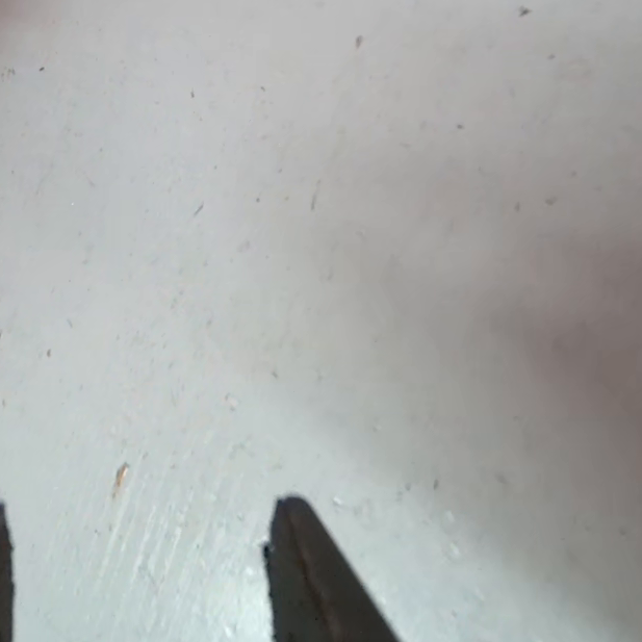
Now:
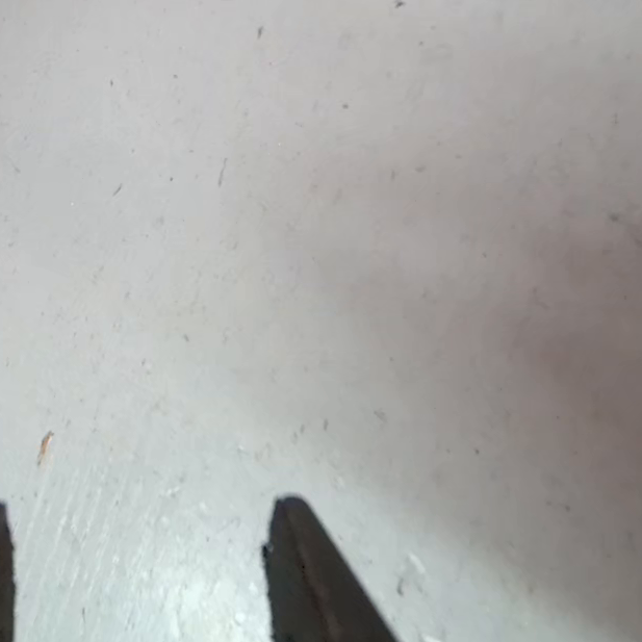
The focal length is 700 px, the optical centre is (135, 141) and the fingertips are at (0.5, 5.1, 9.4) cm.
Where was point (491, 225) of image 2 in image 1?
[639, 268]
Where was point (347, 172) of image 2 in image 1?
[462, 201]
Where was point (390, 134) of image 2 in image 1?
[513, 160]
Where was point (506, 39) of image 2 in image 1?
out of view
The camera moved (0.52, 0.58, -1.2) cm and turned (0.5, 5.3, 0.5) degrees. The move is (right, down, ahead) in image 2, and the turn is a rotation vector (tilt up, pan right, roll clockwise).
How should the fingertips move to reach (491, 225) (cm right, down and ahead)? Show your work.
Match in image 1: (639, 268)
Lens distortion: small
Corrected for the turn = (639, 268) rotated by (-0.5, -5.3, -0.5) degrees = (548, 263)
Disparity in x = 548 - 491 = 57 px
Pixels from centre = 548 - 135 = 413 px
Depth = (focal length * move right - pixels from centre * move ahead) / disparity = (700 * 0.52 - 413 * (-1.2)) / 57 = (364 - (-495.6)) / 57 = 859.6 / 57 = 15.1 cm
Right of the camera = (x - centre x) * depth / focal length = (491 - 135) * 15.1 / 700 = 7.7 cm
Down from the camera = (y - centre y) * depth / focal length = (225 - 141) * 15.1 / 700 = 1.8 cm
Offset = (right, down, depth) - fingertips = (7.7, 1.8, 15.1) - (0.5, 5.1, 9.4) = (7.2, -3.3, 5.7) cm
Between the fingers? no
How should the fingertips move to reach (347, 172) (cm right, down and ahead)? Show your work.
Match in image 1: (462, 201)
Lens distortion: small
Corrected for the turn = (462, 201) rotated by (-0.5, -5.3, -0.5) degrees = (387, 202)
Disparity in x = 387 - 347 = 40 px
Pixels from centre = 387 - 135 = 252 px
Depth = (focal length * move right - pixels from centre * move ahead) / disparity = (700 * 0.52 - 252 * (-1.2)) / 40 = (364 - (-302.4)) / 40 = 666.4 / 40 = 16.7 cm
Right of the camera = (x - centre x) * depth / focal length = (347 - 135) * 16.7 / 700 = 5.1 cm
Down from the camera = (y - centre y) * depth / focal length = (172 - 141) * 16.7 / 700 = 0.7 cm
Offset = (right, down, depth) - fingertips = (5.1, 0.7, 16.7) - (0.5, 5.1, 9.4) = (4.6, -4.4, 7.3) cm
Between the fingers? no
